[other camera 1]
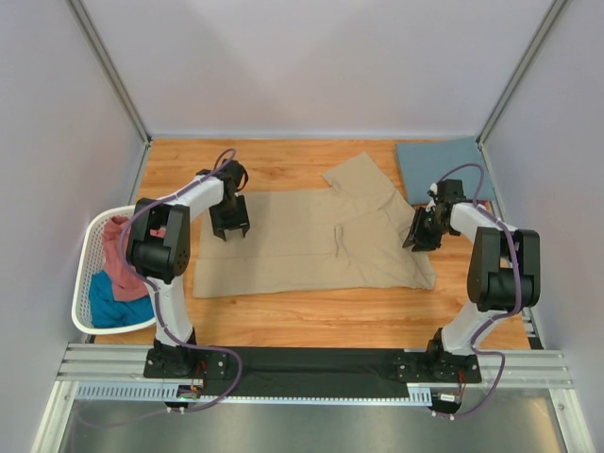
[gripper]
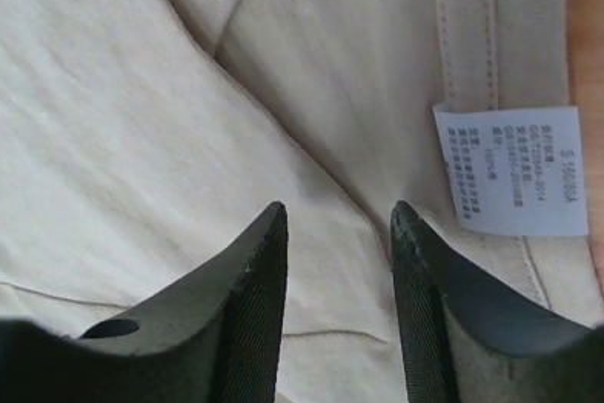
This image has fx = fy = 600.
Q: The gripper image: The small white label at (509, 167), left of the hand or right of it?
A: right
